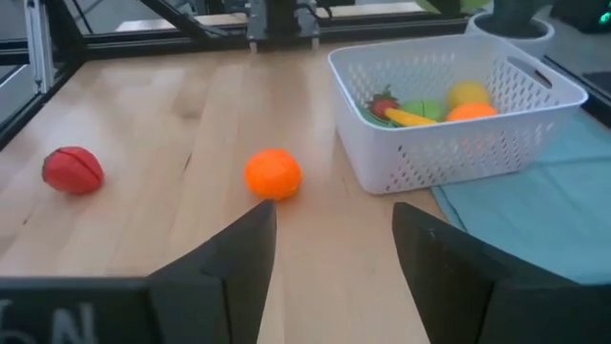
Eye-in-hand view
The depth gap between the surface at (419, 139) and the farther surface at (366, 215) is 0.040 meters.
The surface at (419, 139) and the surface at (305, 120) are 0.175 meters apart.
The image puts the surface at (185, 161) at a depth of 0.340 meters.
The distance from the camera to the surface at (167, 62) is 0.524 meters.
